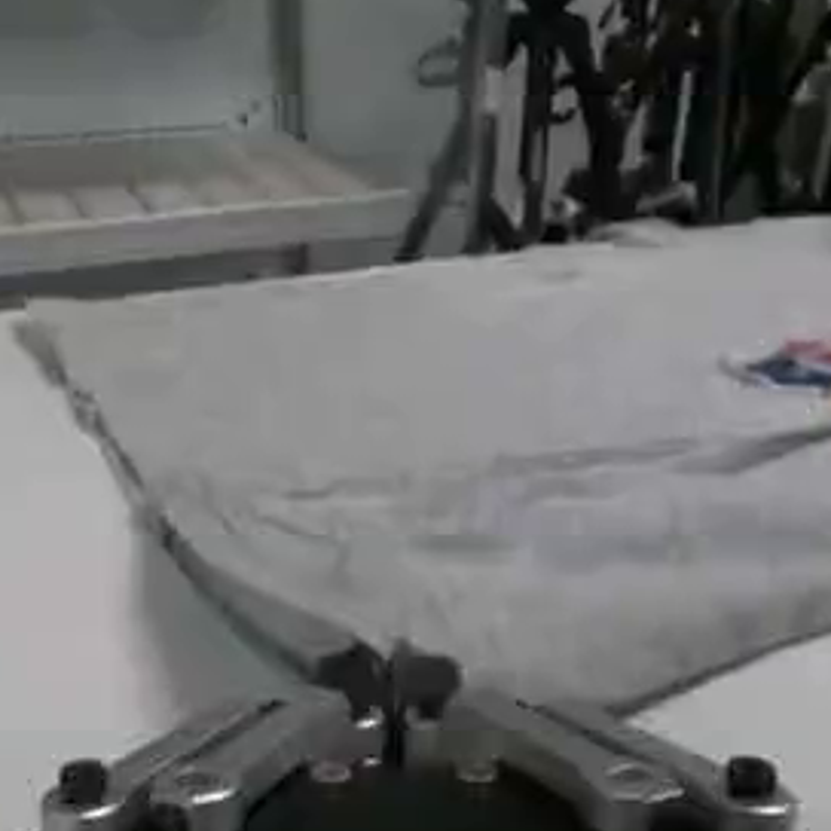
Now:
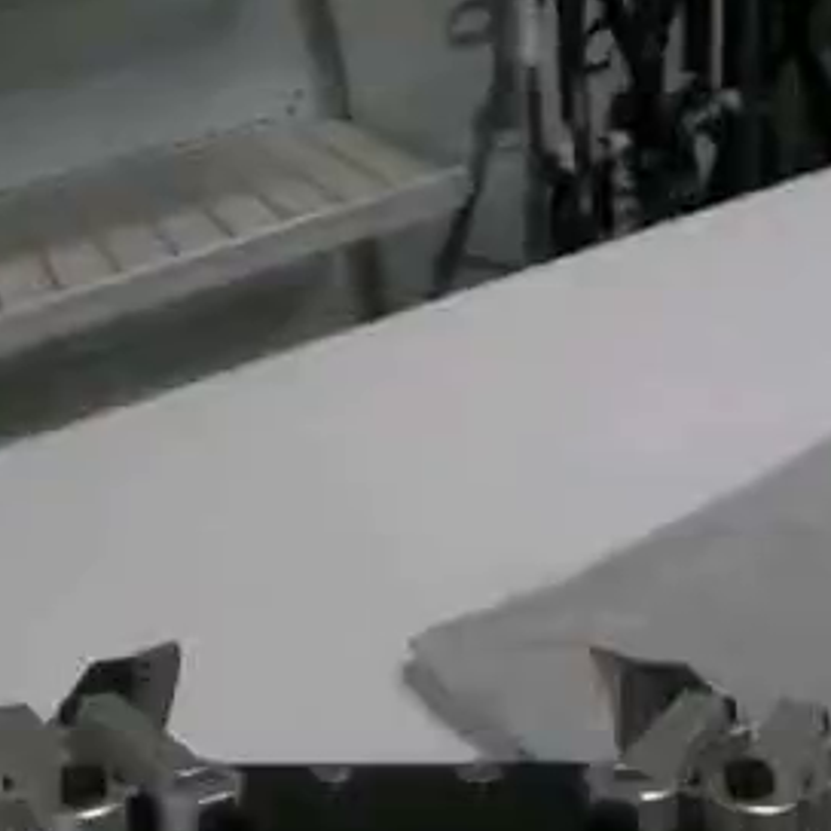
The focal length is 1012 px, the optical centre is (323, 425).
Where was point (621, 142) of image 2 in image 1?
[574, 209]
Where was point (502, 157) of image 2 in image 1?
[452, 207]
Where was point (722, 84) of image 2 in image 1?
[680, 175]
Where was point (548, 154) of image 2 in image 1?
[498, 205]
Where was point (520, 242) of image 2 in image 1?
hidden
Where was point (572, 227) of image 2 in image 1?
hidden
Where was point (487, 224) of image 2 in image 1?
hidden
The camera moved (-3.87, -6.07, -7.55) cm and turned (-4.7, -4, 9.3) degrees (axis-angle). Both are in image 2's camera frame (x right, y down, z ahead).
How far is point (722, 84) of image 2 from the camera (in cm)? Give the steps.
In image 1: (680, 175)
Lens distortion: small
Without the rotation = (680, 175) rotated by (4.7, 4, -9.3) degrees = (717, 13)
Shift in y = 13 - 84 = -71 px
Pixels from centre = 13 - 425 = -412 px
Depth = (focal length * move down - pixels from centre * move ahead) / shift = (1012 * (-6.07) - (-412) * (-7.55)) / (-71) = (-6142.84 - 3110.6) / (-71) = -9253.44 / (-71) = 130.3 cm
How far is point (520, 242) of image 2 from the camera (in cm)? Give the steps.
In image 1: hidden, so can't triangulate
Estimated depth: about 142.5 cm
